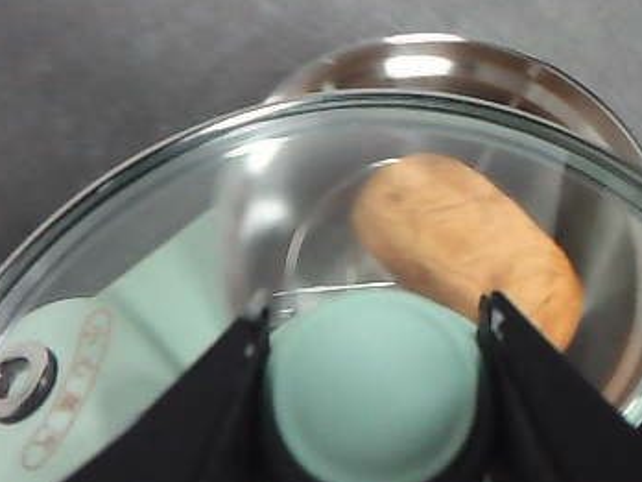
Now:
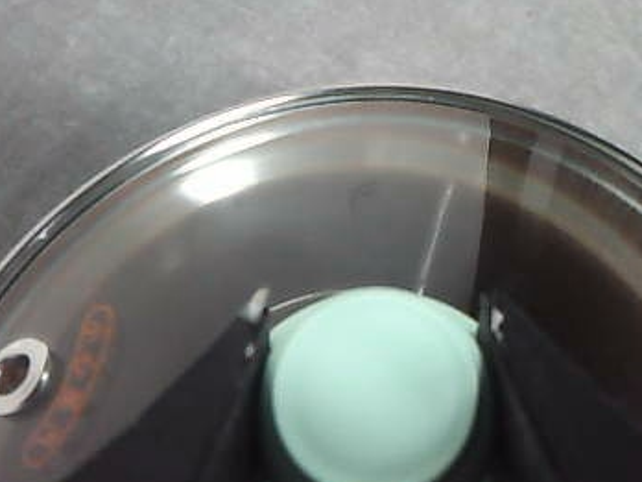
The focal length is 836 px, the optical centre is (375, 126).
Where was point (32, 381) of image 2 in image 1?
moved
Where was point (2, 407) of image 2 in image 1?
moved
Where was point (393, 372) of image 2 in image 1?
moved
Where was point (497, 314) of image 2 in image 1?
on the gripper
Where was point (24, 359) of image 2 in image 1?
moved
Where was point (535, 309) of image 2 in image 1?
moved
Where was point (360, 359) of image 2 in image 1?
moved
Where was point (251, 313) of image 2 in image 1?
on the gripper
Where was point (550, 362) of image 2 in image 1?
on the gripper
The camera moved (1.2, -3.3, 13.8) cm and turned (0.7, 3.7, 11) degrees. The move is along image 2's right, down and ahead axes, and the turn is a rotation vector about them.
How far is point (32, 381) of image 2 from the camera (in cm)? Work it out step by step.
Same point in image 1: it moved, so can't triangulate
Depth ≈ 15.5 cm
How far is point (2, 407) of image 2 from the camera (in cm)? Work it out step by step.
Same point in image 1: it moved, so can't triangulate
Depth ≈ 15.2 cm
